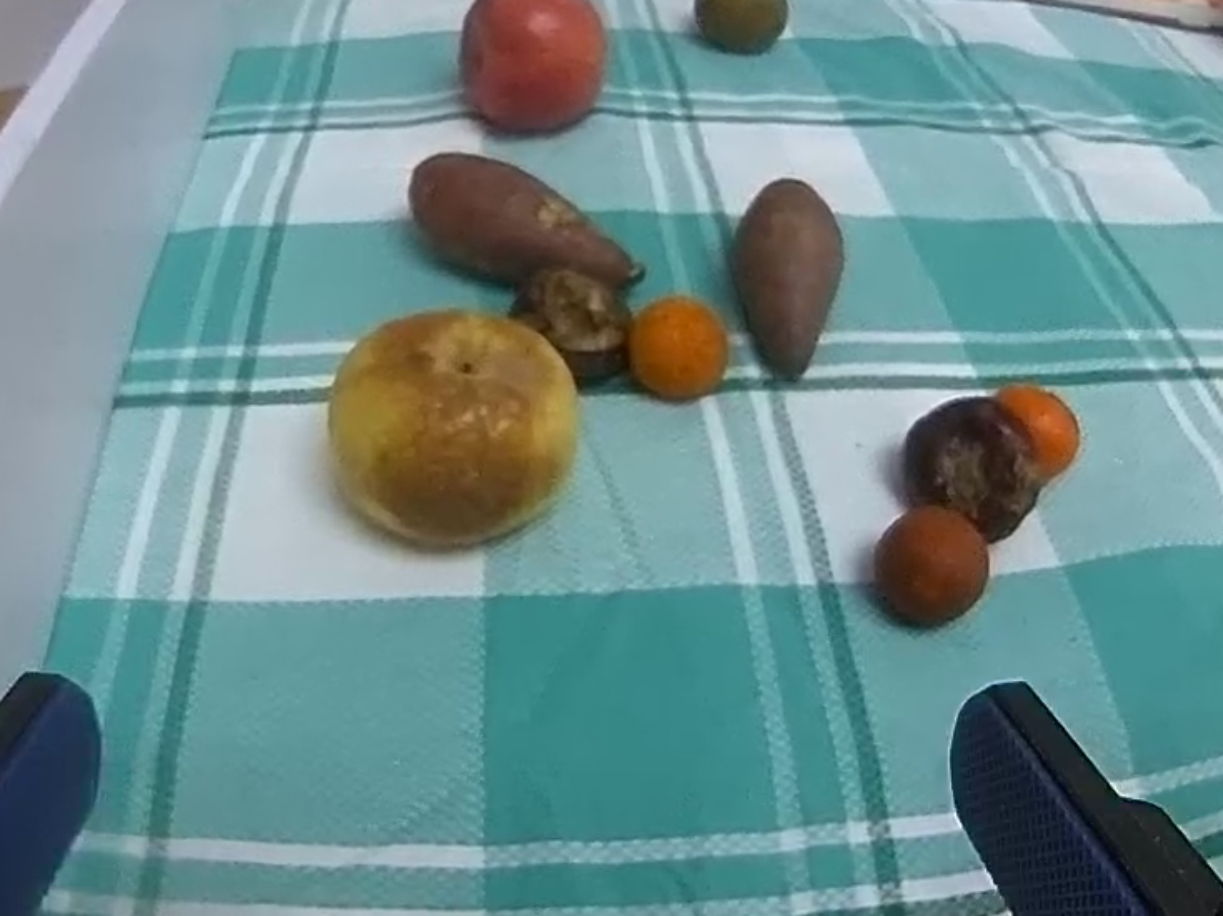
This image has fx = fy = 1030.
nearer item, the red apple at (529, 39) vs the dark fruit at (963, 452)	the dark fruit
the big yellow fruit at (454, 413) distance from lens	10.1 in
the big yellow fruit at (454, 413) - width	2.6 in
